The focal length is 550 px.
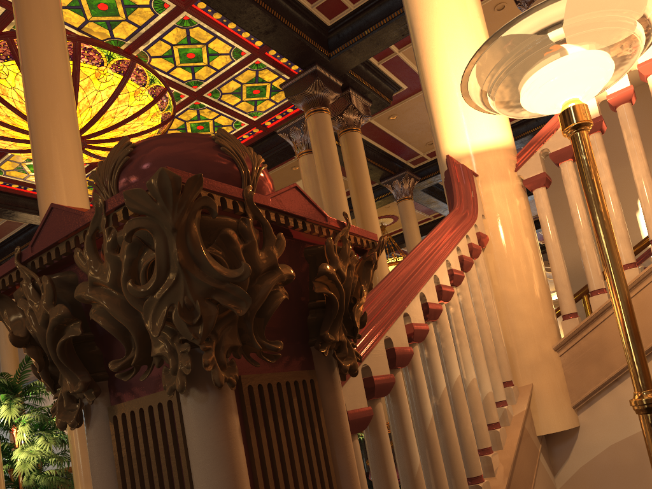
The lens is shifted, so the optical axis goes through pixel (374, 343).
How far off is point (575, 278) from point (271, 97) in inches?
278

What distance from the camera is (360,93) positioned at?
8500 millimetres

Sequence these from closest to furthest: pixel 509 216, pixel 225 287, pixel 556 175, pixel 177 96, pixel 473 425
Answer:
pixel 225 287 → pixel 473 425 → pixel 509 216 → pixel 177 96 → pixel 556 175

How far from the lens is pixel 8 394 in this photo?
4.05 metres

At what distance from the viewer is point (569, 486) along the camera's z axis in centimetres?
232

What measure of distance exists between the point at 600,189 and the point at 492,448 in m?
0.91

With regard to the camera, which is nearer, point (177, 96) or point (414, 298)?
point (414, 298)

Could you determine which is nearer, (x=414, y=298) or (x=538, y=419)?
(x=414, y=298)

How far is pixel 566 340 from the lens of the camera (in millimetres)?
2266

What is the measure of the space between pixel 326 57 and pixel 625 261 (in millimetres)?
6604

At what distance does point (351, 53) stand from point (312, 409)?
7.76 metres

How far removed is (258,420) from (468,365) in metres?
1.19

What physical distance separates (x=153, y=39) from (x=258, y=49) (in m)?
1.33

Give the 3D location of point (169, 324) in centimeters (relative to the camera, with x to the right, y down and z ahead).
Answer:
(-25, -2, 69)

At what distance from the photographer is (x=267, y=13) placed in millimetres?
6488

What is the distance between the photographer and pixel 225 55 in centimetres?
746

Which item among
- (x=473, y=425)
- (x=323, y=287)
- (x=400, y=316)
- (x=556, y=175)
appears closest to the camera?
(x=323, y=287)

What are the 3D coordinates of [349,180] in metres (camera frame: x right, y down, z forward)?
(-0.35, -2.48, 8.46)

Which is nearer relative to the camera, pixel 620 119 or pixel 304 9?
pixel 620 119

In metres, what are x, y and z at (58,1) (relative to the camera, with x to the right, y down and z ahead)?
(-2.55, -2.76, 4.47)

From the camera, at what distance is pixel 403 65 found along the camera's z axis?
28.0 ft

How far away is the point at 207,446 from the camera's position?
0.70 m

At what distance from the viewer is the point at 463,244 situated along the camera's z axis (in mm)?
2028
